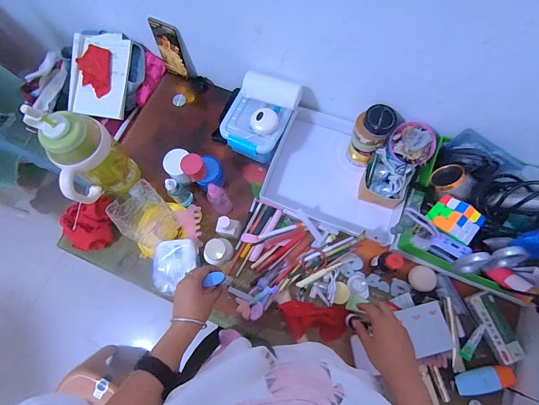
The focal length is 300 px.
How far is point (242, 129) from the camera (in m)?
0.653
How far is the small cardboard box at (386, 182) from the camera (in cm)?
66.6
